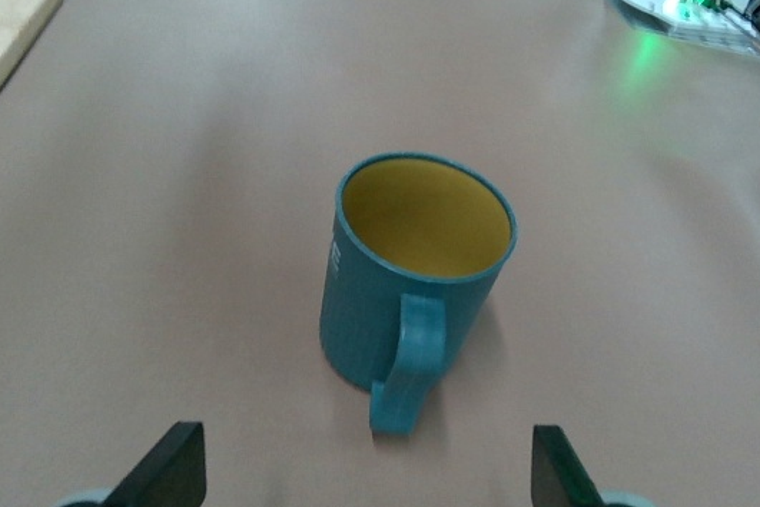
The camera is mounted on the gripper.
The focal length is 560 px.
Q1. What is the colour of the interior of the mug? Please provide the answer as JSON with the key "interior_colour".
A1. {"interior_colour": "yellow"}

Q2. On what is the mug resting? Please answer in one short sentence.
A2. The mug is resting on a smooth, greyish-beige surface.

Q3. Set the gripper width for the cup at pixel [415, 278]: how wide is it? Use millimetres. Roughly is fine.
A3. 68

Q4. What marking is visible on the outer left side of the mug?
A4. Pale lettering, including an "E"

